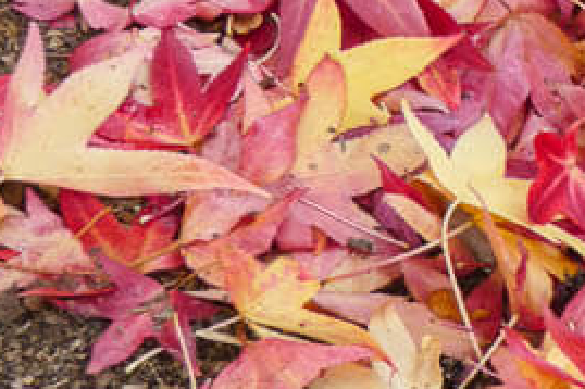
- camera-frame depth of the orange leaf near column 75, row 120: 92.3 centimeters
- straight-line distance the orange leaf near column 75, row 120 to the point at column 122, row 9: 10.3 centimeters
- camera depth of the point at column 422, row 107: 100.7 centimeters
